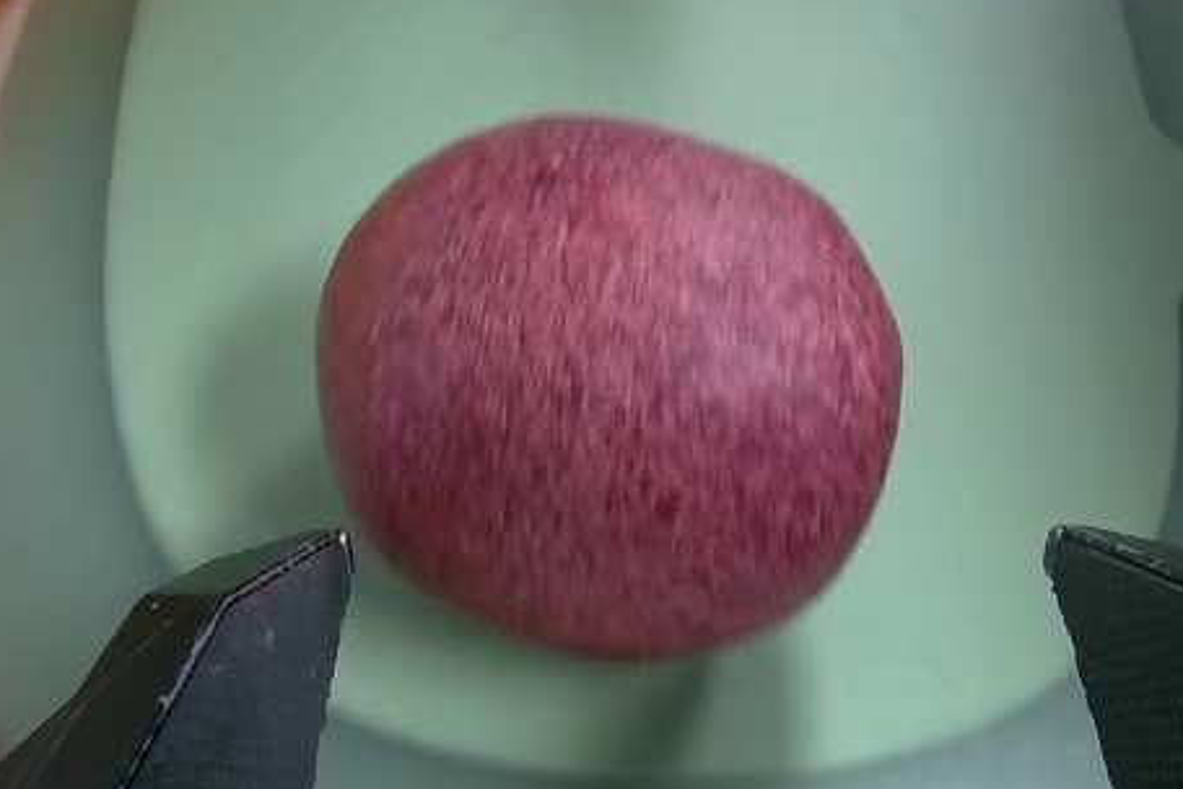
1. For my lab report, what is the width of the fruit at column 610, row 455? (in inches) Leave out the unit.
2.2
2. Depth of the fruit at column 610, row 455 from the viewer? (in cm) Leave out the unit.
8.9
